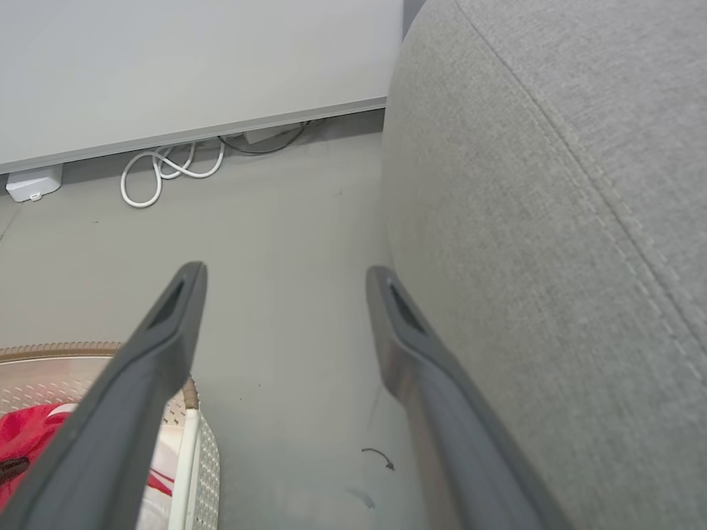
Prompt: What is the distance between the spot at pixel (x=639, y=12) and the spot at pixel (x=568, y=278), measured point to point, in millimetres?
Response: 141 mm

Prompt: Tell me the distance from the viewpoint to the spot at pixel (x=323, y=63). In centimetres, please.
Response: It's about 61.1 cm away.

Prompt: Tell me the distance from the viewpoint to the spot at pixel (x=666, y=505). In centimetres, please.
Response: I'd say 11.3 cm.

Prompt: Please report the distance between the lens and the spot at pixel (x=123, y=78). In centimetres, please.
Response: The spot at pixel (x=123, y=78) sits about 55.9 cm away.

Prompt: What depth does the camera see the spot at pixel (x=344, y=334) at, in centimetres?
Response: Roughly 49.5 cm from the viewpoint.

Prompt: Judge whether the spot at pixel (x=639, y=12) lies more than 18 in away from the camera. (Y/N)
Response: N.

